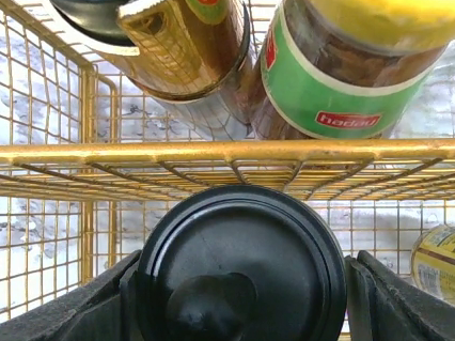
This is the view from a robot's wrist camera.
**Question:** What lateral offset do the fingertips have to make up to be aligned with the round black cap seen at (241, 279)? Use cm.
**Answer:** 0.2cm left

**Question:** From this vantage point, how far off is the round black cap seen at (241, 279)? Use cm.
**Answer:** 11.4cm

